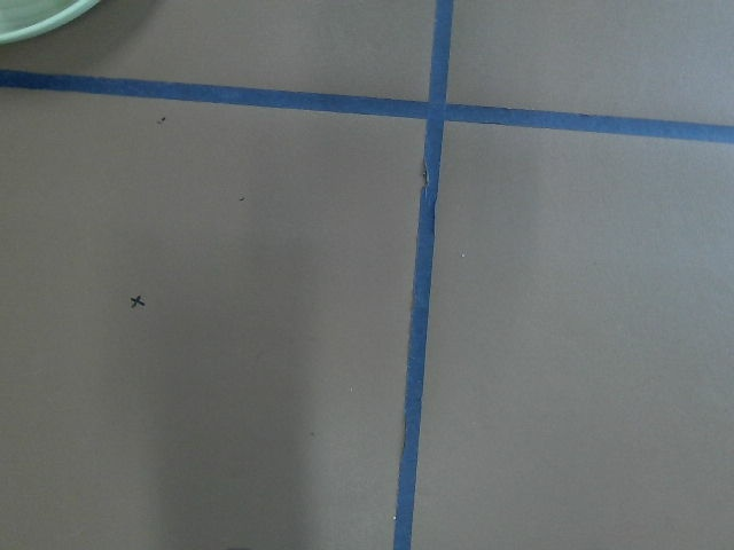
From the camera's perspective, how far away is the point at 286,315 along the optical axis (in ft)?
1.028

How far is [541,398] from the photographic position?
317 mm

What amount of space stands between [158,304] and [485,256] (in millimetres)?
195

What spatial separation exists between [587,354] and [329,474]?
170 mm

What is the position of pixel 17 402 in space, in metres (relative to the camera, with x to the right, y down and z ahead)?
(-0.207, 0.076, 0.311)

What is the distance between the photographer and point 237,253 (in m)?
0.312

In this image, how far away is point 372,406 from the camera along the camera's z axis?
31.5 centimetres

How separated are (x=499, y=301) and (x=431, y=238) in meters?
0.055

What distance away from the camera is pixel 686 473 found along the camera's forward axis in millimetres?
319

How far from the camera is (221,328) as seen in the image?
0.313 meters

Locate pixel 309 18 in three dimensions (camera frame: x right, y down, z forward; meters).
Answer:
(-0.035, -0.149, 0.310)

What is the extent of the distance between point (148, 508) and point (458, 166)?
273mm

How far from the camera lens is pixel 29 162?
30.9 cm

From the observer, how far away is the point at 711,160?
31.6 cm

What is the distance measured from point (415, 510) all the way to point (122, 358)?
0.196 m

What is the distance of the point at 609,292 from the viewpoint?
31.6 cm

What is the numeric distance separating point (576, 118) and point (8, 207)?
1.108ft

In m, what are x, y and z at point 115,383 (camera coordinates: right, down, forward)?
(-0.149, 0.065, 0.312)
